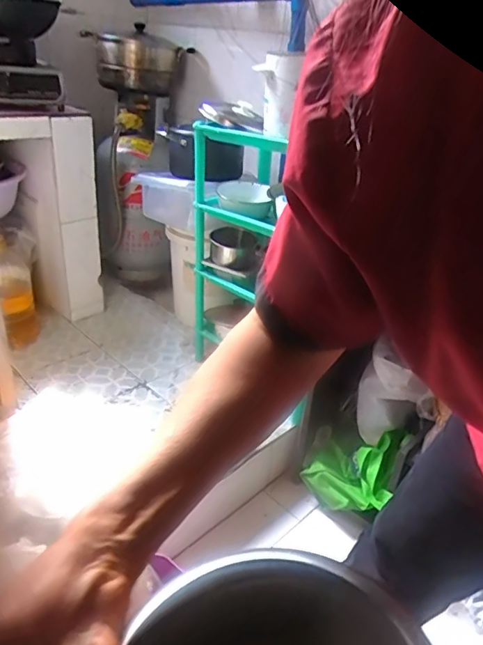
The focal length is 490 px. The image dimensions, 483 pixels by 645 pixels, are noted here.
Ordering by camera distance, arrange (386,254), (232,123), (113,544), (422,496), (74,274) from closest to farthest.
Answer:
(386,254) → (113,544) → (422,496) → (232,123) → (74,274)

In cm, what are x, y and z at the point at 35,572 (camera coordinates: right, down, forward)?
(-11.7, 14.2, 28.0)

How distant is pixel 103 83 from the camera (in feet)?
5.81

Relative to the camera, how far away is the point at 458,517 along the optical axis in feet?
2.01

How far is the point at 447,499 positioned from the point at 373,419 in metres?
0.54

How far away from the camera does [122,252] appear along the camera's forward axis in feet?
5.75

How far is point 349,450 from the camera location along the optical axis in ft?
4.10

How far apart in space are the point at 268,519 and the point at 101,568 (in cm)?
95.4

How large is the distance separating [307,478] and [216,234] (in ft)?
2.22

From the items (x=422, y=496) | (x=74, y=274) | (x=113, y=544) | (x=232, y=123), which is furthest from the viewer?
(x=74, y=274)

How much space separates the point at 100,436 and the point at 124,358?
318 mm

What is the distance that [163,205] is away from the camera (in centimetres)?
141.9

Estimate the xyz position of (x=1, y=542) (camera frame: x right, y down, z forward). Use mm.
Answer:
(-198, 182, 407)

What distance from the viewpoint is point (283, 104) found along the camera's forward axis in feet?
3.35

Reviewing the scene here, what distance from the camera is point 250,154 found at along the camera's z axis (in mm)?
1440

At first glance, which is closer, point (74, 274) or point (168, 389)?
point (168, 389)

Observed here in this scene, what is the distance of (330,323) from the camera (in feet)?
1.08

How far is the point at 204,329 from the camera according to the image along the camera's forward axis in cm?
144.0

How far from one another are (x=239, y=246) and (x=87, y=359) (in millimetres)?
569

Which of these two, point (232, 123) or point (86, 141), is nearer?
point (232, 123)

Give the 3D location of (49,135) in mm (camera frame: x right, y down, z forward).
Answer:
(-522, -509, 1344)

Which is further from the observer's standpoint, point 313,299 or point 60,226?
point 60,226

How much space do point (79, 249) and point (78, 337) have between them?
0.28m
